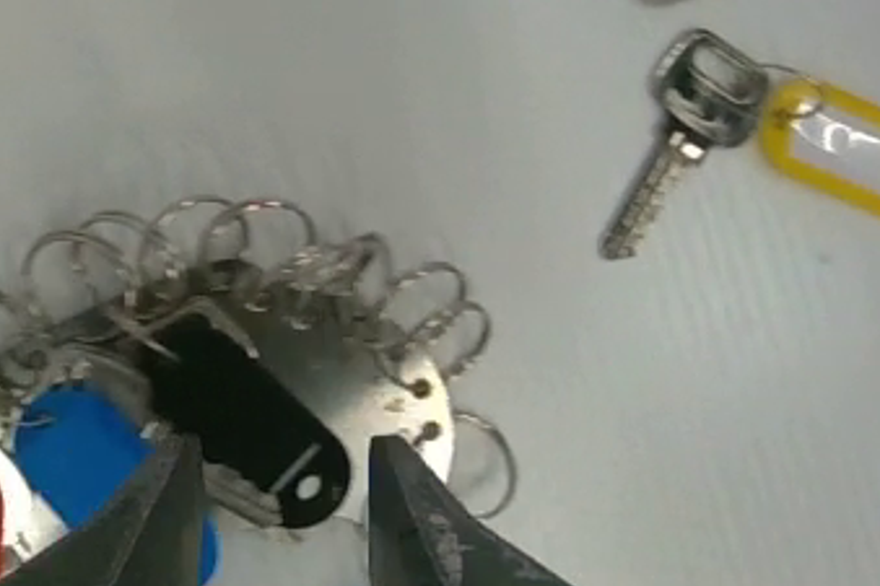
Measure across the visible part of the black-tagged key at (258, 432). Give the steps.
Actual span: about 4.9 cm
Opposite edges: (154, 339), (337, 504)
Span in the image = sqrt((337 - 154)^2 + (504 - 339)^2) = 246 px
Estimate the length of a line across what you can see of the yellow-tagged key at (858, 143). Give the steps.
Actual span: about 2.1 cm
Opposite edges: (835, 195), (874, 107)
Span in the image = sqrt((874 - 835)^2 + (195 - 107)^2) = 96 px
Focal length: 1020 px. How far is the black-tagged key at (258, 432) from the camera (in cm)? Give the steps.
Depth = focal length * actual span / span in the image = 1020 * 4.9 / 246 = 20.3 cm
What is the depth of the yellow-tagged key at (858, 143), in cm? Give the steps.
Depth = focal length * actual span / span in the image = 1020 * 2.1 / 96 = 22.3 cm
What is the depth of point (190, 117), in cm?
19.8
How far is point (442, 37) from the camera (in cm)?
20.6
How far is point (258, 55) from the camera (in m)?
0.199
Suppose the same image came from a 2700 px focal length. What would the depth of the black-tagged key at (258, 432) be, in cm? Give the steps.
Depth = focal length * actual span / span in the image = 2700 * 4.9 / 246 = 53.8 cm
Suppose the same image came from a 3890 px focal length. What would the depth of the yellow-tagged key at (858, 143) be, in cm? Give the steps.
Depth = focal length * actual span / span in the image = 3890 * 2.1 / 96 = 85.1 cm
